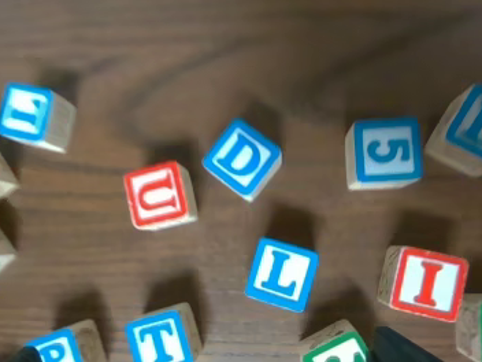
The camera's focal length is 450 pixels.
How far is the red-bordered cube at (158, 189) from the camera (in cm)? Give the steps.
Real span ≈ 3.3 cm
Opposite edges: (153, 166), (167, 227)
Span in the image = √((167 − 153)² + (227 − 166)²) = 63 px
Depth = focal length × real span ÷ span in the image = 450 × 3.3 ÷ 63 = 23.6 cm
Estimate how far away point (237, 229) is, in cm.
25.4
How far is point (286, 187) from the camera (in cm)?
25.1
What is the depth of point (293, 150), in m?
0.252
